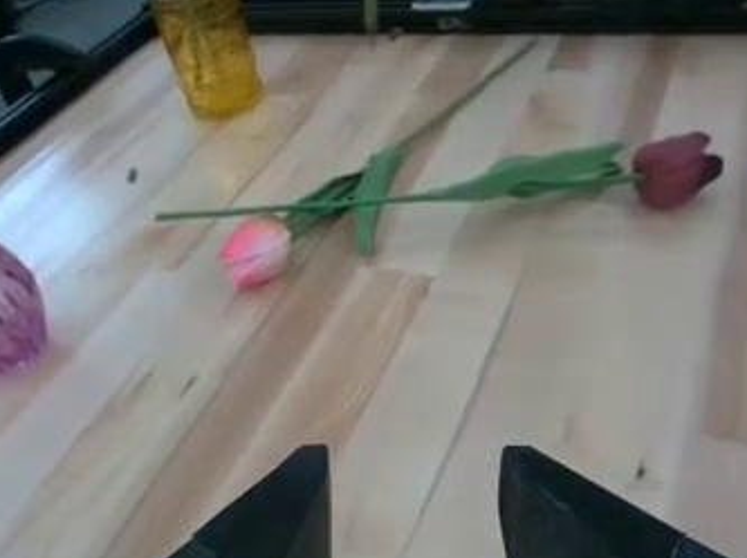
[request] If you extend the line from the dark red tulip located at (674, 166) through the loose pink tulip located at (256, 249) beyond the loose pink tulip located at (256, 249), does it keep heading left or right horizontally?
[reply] left
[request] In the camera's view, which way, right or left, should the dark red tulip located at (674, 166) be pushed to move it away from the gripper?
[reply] right
